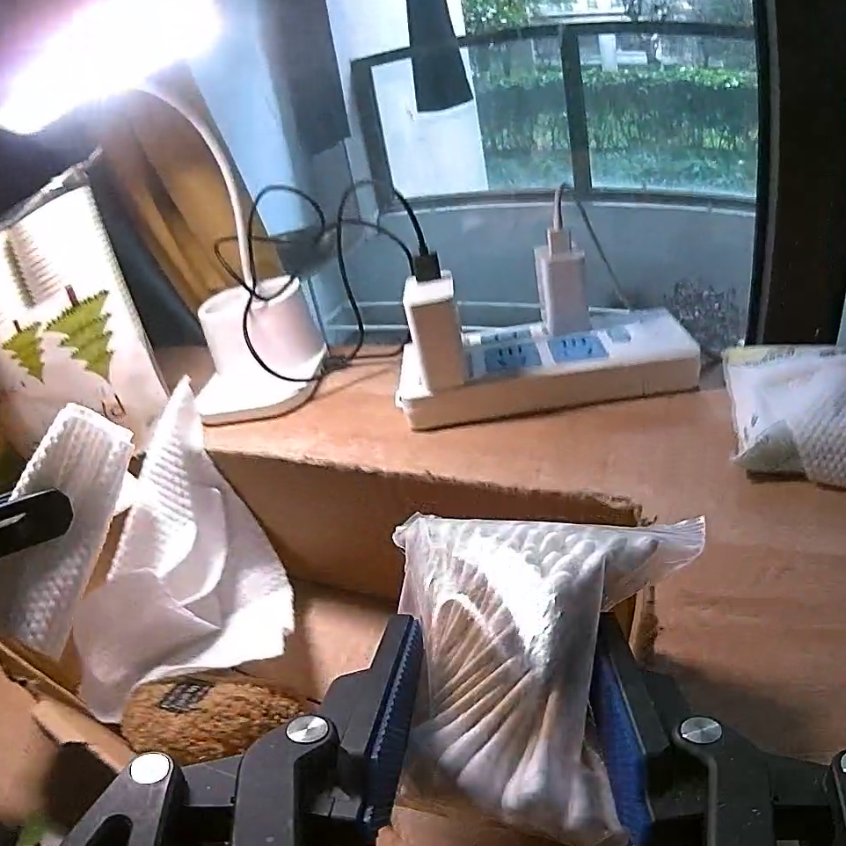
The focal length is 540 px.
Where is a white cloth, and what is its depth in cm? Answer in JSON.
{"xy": [193, 594], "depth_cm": 20.5}
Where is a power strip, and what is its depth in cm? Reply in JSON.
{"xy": [643, 353], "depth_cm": 32.4}
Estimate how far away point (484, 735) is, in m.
0.090
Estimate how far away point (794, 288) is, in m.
0.361
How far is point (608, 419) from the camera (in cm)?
32.0
